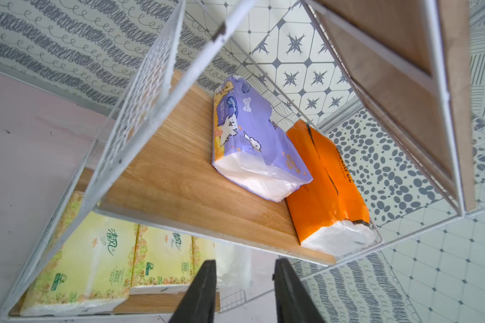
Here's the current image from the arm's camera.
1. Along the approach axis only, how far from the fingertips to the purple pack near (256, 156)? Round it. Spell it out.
four inches
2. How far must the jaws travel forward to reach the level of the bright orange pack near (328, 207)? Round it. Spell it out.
four inches
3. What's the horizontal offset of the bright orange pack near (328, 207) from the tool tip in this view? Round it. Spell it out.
right three inches
